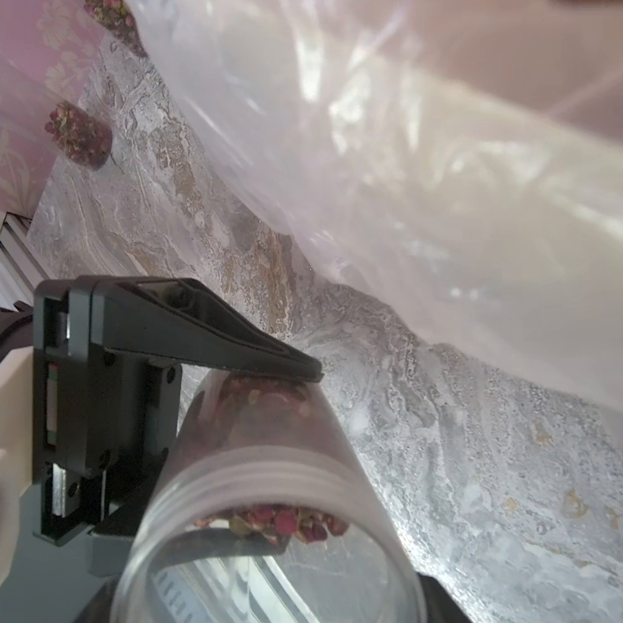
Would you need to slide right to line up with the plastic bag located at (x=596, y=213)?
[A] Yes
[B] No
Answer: [A] Yes
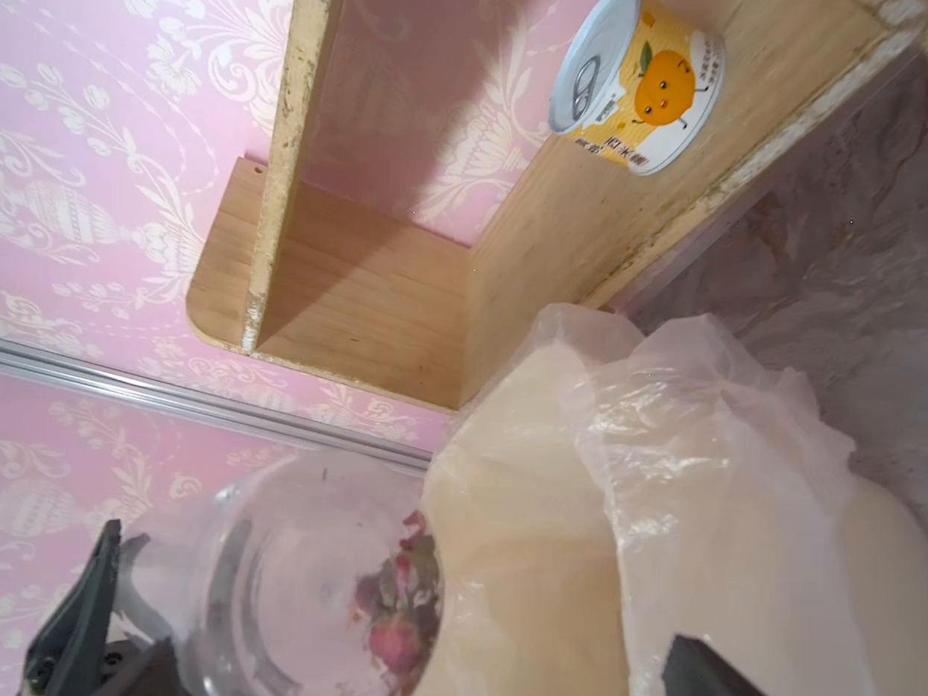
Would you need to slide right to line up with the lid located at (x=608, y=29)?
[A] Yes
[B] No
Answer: [A] Yes
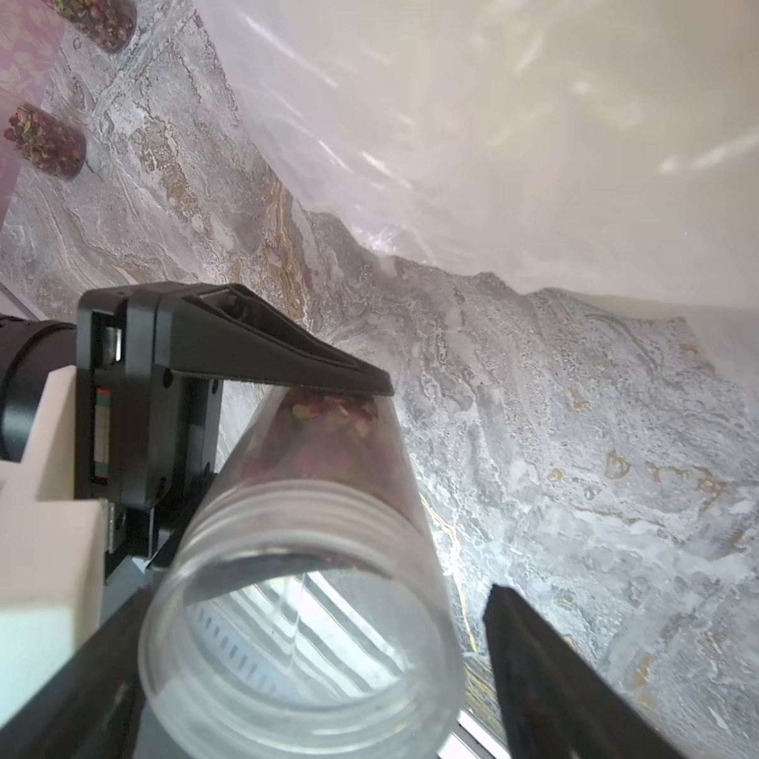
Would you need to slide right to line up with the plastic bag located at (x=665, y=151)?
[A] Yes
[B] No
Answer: [A] Yes
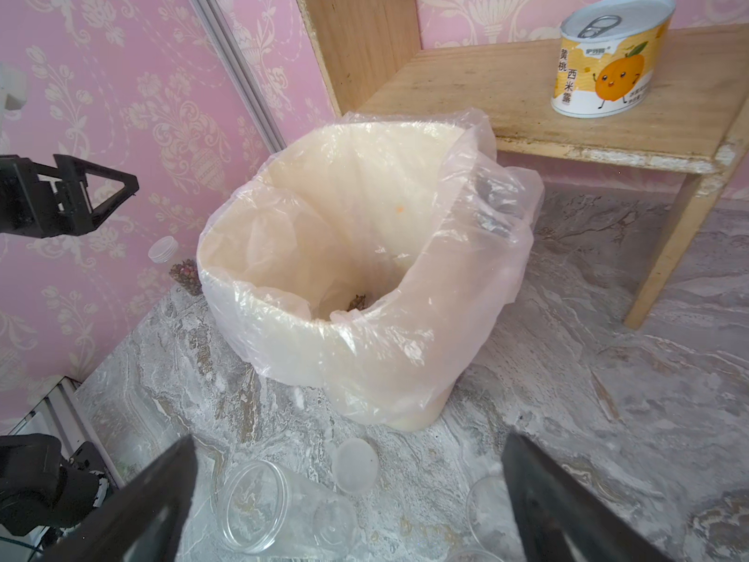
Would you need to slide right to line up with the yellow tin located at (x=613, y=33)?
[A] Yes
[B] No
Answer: [A] Yes
